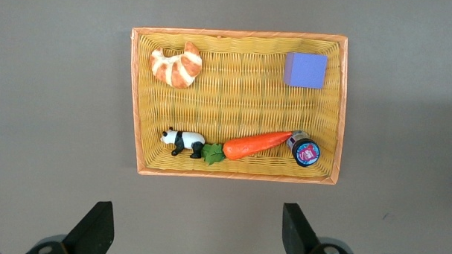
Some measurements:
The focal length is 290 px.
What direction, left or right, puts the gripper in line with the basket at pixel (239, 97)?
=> right
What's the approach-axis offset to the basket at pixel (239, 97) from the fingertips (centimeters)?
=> roughly 44.2 centimeters
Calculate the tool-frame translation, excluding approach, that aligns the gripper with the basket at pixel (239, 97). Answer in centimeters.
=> 5.8 centimeters right, then 5.3 centimeters up
